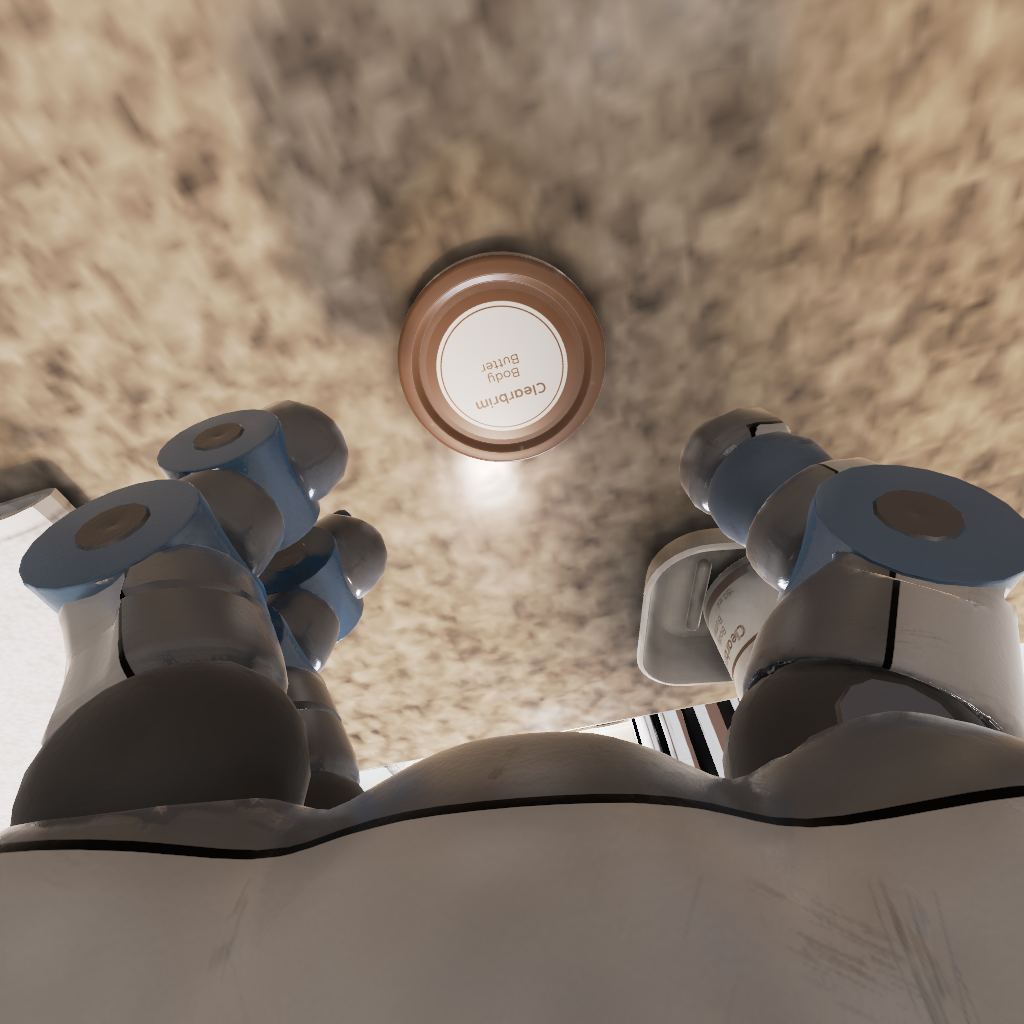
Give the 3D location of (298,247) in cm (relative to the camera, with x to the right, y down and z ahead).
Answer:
(-6.5, -8.1, 14.9)

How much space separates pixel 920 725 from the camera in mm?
42

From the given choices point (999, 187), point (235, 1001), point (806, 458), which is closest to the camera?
point (235, 1001)

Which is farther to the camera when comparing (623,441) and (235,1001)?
(623,441)

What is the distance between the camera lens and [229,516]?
0.256 feet

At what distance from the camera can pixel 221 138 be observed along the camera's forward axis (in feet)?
0.44

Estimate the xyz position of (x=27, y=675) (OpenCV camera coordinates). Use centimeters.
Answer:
(-22.9, 7.7, 23.0)

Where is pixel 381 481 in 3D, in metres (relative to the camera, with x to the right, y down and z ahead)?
(-0.053, -0.012, 0.197)

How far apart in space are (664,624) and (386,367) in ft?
0.57

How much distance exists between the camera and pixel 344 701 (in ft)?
0.92

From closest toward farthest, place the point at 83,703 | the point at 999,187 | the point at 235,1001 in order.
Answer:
the point at 235,1001 < the point at 83,703 < the point at 999,187

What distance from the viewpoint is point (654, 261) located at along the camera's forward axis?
0.15 meters

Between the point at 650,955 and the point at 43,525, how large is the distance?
24.2cm

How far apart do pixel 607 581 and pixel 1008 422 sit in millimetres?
167

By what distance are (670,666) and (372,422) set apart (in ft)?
0.59

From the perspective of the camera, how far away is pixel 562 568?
0.23 metres

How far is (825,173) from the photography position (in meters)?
0.14

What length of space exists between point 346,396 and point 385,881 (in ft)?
0.55

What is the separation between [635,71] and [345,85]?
7.6cm

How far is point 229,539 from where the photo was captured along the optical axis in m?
0.08

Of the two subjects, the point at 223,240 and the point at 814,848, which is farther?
the point at 223,240

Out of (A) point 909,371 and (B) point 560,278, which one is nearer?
(B) point 560,278

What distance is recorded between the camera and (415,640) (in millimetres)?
251
